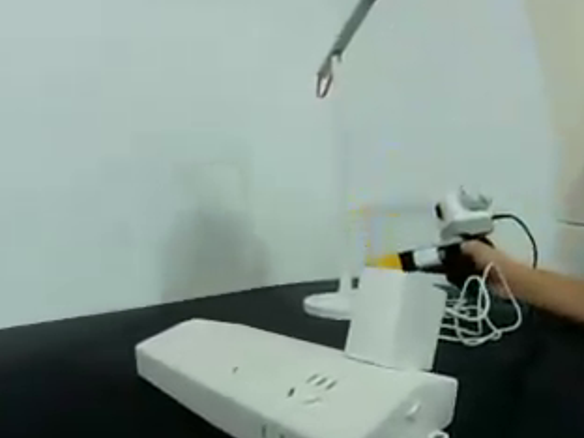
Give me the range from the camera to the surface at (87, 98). 0.550 meters
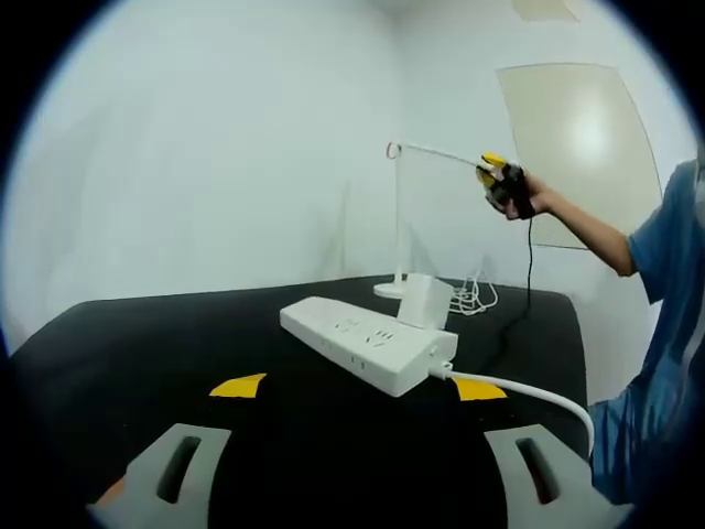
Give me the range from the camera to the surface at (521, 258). 0.647 meters
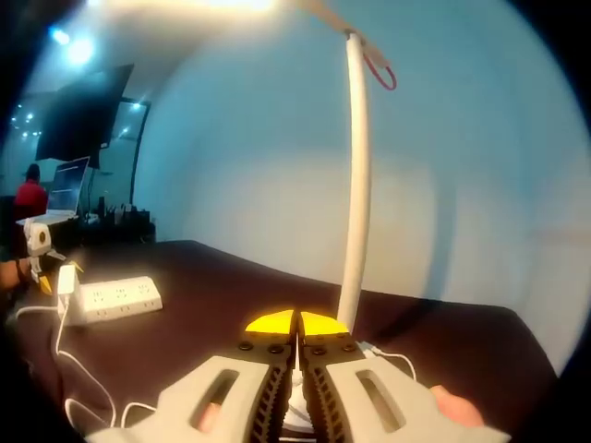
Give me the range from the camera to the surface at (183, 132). 0.888 meters
